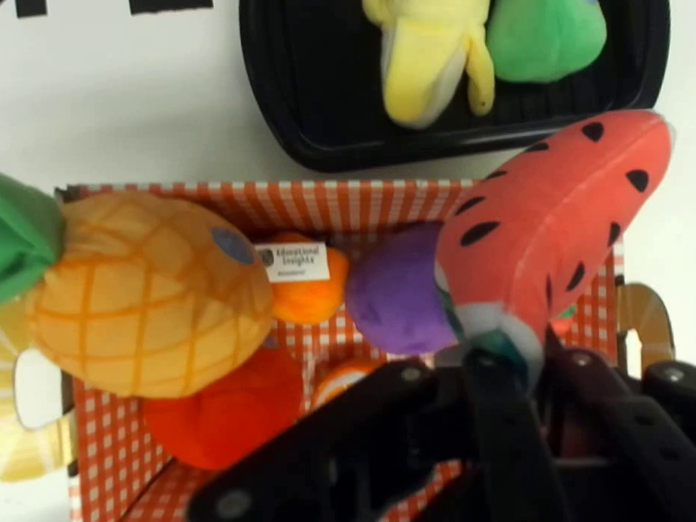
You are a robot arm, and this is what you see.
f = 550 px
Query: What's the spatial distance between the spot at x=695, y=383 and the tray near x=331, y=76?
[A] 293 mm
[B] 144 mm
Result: A
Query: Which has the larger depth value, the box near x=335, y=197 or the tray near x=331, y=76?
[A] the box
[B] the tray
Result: B
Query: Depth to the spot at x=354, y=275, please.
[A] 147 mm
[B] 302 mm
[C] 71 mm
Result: B
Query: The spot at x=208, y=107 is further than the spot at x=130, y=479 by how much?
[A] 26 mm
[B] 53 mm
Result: B
